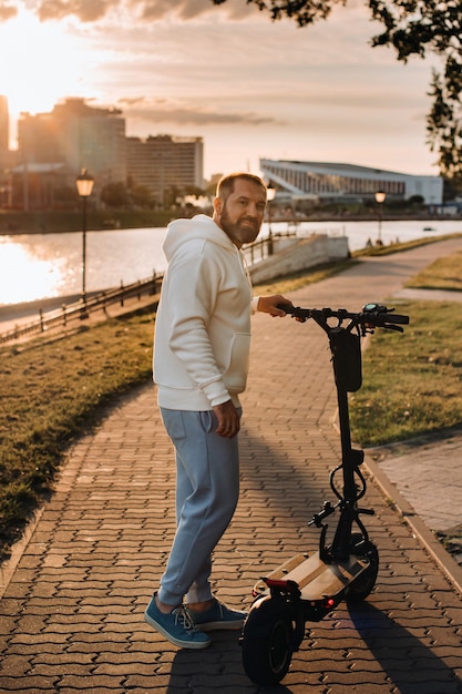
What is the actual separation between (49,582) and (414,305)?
1499 centimetres

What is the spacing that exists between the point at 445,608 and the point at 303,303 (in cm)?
1542

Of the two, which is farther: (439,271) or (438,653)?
(439,271)

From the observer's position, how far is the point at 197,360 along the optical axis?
3578mm

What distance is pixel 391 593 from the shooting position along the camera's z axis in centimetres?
454

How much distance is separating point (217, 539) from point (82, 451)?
12.9 ft

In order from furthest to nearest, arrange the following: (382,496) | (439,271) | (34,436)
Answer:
(439,271), (34,436), (382,496)

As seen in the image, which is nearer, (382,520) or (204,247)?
(204,247)

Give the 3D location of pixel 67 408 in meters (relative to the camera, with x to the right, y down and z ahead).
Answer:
(-1.47, 0.55, 9.12)

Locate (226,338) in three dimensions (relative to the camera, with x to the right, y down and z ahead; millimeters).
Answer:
(-16, -30, 3732)

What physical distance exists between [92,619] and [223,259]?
65.8 inches

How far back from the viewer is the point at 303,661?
3873 mm

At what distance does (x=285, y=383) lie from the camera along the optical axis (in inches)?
428

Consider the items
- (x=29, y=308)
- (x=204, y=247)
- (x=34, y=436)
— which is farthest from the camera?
(x=29, y=308)

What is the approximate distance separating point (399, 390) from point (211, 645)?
6527 millimetres

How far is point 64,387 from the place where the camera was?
10.6 meters

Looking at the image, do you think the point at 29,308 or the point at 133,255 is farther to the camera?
the point at 133,255

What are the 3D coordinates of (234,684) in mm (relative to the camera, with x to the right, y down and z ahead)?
(12, 1212, 3654)

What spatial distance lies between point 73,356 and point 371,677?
1026 cm

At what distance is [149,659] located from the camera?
388 cm

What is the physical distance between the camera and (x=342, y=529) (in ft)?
13.6

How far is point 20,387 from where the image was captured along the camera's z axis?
35.5ft

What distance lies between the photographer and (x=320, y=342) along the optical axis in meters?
14.2
